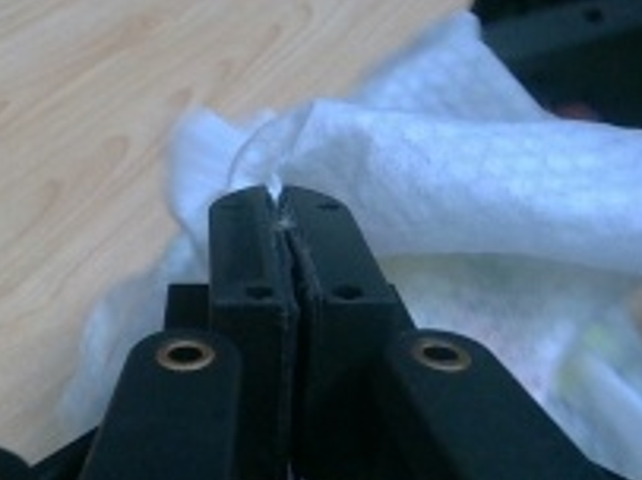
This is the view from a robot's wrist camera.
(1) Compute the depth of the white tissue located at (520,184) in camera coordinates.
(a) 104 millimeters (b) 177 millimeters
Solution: a
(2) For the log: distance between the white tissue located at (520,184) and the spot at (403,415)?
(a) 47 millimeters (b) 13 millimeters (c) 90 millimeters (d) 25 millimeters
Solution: a
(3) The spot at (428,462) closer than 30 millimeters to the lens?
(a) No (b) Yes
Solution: a
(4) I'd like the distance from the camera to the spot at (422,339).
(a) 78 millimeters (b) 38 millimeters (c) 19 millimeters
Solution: a
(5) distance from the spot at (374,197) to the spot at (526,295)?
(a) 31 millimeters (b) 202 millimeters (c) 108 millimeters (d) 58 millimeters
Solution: a
